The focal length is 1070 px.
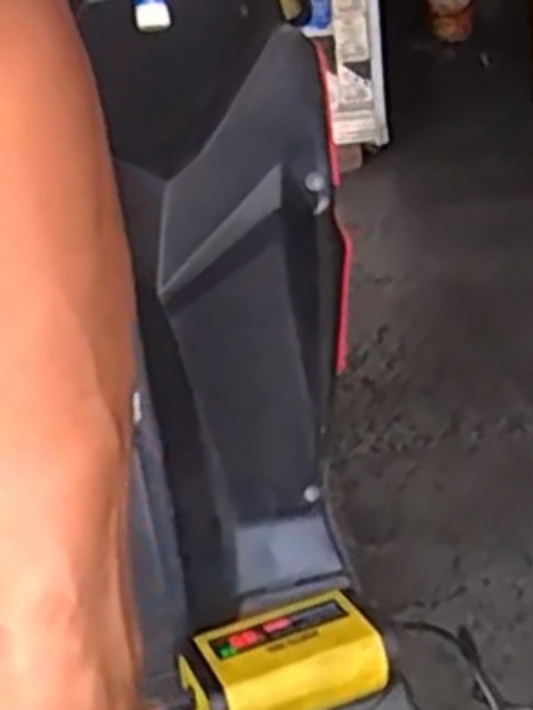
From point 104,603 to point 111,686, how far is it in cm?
2.8

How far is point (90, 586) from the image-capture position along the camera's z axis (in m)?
0.388

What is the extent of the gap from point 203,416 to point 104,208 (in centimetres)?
43.1

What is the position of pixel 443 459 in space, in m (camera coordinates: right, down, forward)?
(0.240, 0.140, 1.461)

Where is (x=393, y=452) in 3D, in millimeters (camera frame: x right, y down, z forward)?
(176, 132, 1492)

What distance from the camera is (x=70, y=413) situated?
37.3 centimetres

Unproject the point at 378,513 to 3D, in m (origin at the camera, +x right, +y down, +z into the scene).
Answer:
(0.145, 0.201, 1.409)

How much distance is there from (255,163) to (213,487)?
247mm

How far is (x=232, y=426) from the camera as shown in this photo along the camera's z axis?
2.618 ft

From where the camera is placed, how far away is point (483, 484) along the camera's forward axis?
4.589 feet

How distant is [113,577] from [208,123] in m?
0.389

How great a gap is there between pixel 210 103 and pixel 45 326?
1.236 ft

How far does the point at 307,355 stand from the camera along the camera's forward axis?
0.766m

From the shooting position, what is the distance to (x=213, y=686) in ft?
2.237

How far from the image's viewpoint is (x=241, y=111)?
68.9 centimetres

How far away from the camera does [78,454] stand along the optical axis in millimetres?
379

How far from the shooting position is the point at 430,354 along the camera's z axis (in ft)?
5.587
